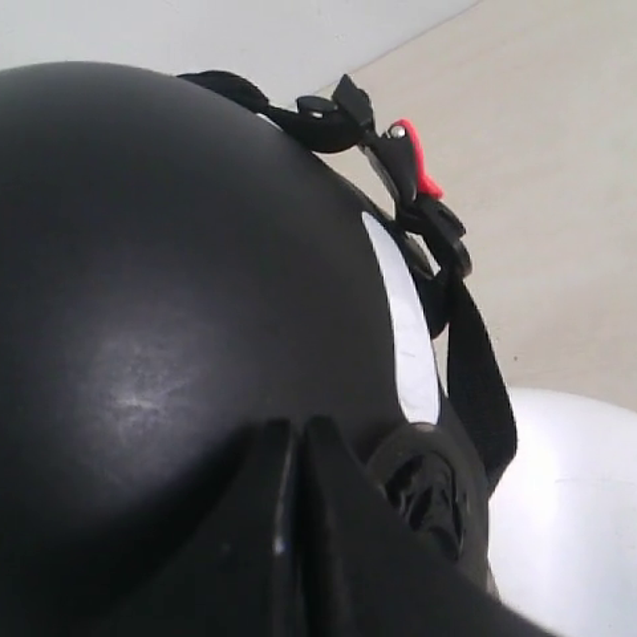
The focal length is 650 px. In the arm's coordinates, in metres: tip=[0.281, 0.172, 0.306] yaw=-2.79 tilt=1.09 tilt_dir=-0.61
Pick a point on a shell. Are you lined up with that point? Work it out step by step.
Shell: pixel (116, 292)
Where the gripper would land if lowered straight down: (296, 465)
Offset right in the image ≈ -0.003 m
Offset up in the image ≈ 0.022 m
Image right, in the arm's axes = (cos(yaw), sin(yaw)) = (cos(-2.79), sin(-2.79)) = (-0.939, -0.344)
Image up, in the arm's axes = (-sin(yaw), cos(yaw)) = (0.344, -0.939)
Move = offset right × image right + offset up × image up = -0.003 × (-0.939, -0.344) + 0.022 × (0.344, -0.939) = (0.010, -0.020) m
Goal = tip + move = (0.281, 0.172) + (0.010, -0.020) = (0.291, 0.152) m
Distance to move = √(0.010² + (-0.020)²) = 0.022 m
Lined up (within 0.02 m)? 0.022 ≥ 0.02, so no
